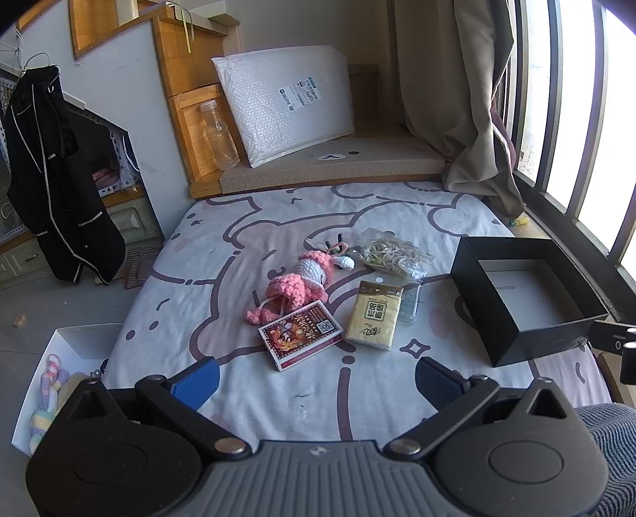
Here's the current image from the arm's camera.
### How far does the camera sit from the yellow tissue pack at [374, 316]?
Relative to the camera, the yellow tissue pack at [374, 316] sits at a depth of 0.33 meters.

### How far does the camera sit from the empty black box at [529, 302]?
Relative to the camera, the empty black box at [529, 302] sits at a depth of 0.36 meters.

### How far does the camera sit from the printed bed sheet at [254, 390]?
Relative to the camera, the printed bed sheet at [254, 390] sits at a depth of 0.31 meters.

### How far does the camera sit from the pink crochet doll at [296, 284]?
Relative to the camera, the pink crochet doll at [296, 284] sits at a depth of 0.36 meters.

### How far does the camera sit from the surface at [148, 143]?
Relative to the camera, the surface at [148, 143] sits at a depth of 0.58 meters.

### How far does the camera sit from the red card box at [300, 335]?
Relative to the camera, the red card box at [300, 335] sits at a depth of 0.34 meters.

